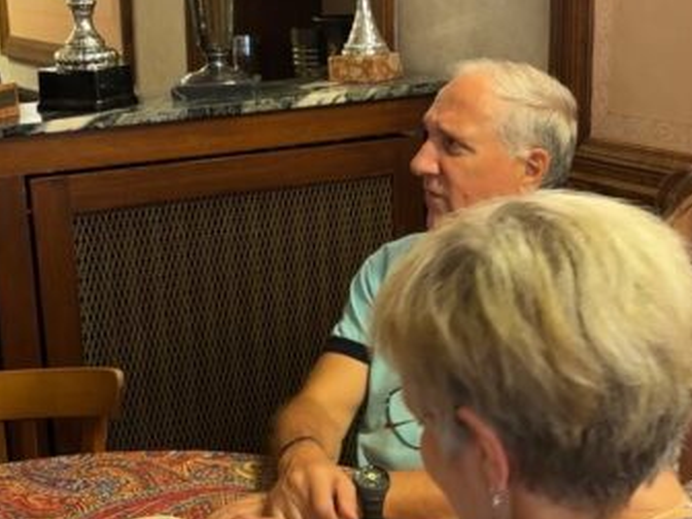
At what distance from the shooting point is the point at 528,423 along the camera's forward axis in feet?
2.90

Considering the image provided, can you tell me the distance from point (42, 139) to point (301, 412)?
34.9 inches

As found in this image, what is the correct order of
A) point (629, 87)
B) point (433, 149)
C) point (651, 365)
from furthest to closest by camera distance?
1. point (629, 87)
2. point (433, 149)
3. point (651, 365)

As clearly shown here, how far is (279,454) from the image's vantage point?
1833 millimetres

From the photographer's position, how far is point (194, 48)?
3.95 metres

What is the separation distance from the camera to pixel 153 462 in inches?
72.4

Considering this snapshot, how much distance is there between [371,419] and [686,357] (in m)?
1.17

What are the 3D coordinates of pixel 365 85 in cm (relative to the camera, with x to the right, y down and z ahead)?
(4, -38, 295)

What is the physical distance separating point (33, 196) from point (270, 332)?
62cm

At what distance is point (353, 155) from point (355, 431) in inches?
25.7

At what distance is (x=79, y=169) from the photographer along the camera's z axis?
2.59m

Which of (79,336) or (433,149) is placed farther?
(79,336)

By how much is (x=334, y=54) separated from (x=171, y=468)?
4.75 feet

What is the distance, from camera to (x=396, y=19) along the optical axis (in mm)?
3172

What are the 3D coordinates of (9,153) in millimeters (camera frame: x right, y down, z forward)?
(-624, -196, 2497)

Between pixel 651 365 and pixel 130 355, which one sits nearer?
pixel 651 365

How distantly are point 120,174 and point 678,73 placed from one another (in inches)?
41.6

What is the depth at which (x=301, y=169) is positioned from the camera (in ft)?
9.32

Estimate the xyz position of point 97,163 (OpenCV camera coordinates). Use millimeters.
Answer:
(-478, -184, 2598)

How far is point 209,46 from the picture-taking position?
290cm

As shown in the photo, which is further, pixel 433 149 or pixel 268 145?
pixel 268 145

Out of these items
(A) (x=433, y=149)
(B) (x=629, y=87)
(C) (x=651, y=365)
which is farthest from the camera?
(B) (x=629, y=87)

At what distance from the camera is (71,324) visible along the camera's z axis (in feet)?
8.63
